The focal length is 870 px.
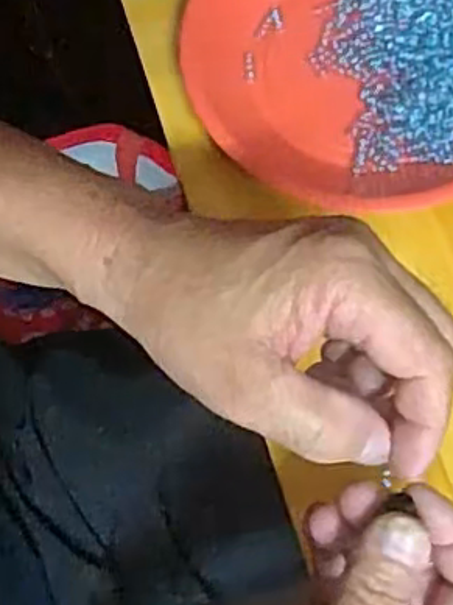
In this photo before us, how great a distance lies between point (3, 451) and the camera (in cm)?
45.8

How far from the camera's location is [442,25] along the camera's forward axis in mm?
480

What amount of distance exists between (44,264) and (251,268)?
85mm

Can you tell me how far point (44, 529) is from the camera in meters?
0.465

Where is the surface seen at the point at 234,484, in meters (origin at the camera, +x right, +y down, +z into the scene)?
(0.004, 0.097, 0.483)

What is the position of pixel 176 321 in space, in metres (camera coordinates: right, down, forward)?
(-0.017, 0.006, 0.295)

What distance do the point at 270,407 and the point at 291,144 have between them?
0.712 feet

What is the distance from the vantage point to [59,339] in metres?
0.458

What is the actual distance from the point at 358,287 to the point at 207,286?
5.0 centimetres

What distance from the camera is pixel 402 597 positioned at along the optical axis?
30.9 centimetres

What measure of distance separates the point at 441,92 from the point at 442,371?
0.223 metres

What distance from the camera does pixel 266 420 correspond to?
0.293 metres

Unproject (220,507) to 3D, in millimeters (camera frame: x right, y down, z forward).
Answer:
(-3, 109, 481)

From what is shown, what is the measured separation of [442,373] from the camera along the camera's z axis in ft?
0.962

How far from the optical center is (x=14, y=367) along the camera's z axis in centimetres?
45.4

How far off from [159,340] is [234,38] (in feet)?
0.818

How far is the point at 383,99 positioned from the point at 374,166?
0.041m

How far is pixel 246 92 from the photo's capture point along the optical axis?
0.481 m
